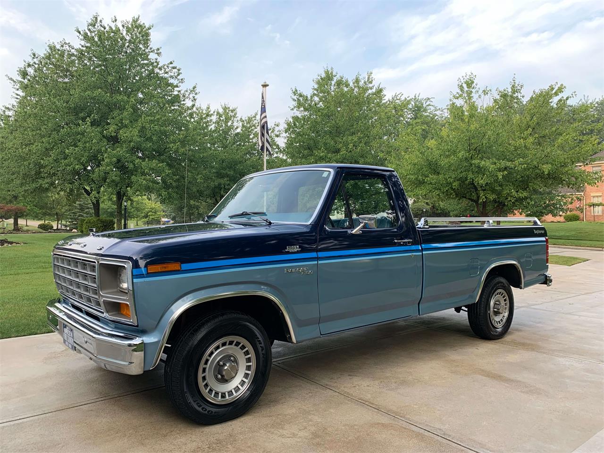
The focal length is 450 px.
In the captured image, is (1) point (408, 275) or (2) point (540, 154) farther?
(2) point (540, 154)

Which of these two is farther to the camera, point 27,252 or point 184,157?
point 184,157

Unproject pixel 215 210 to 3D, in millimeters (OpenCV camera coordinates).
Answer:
(-1005, -183, 5191)

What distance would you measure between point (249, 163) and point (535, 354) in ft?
98.4

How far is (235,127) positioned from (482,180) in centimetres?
2369

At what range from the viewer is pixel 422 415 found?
12.2 ft

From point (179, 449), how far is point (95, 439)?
2.18 ft

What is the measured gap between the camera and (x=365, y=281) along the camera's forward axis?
14.6 feet

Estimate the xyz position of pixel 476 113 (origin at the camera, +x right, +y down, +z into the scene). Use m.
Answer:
(7.07, -4.57, 18.09)

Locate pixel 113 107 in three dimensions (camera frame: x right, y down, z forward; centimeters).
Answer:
(-1044, -657, 2477)

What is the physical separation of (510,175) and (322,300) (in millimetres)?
16529

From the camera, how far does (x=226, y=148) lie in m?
34.9

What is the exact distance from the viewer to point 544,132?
64.6ft

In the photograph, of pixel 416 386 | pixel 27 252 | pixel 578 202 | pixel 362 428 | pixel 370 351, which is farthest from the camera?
pixel 578 202

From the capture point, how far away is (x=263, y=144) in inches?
767

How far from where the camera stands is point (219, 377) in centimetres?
363

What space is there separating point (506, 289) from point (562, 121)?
18332 millimetres

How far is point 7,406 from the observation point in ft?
12.7

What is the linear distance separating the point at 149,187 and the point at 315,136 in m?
9.49

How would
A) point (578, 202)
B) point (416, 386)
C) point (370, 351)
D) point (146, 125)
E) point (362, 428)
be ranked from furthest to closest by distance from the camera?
point (578, 202) > point (146, 125) > point (370, 351) > point (416, 386) > point (362, 428)

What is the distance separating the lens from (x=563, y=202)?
2086 centimetres

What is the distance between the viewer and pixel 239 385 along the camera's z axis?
12.2ft

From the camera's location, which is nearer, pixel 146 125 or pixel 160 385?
pixel 160 385
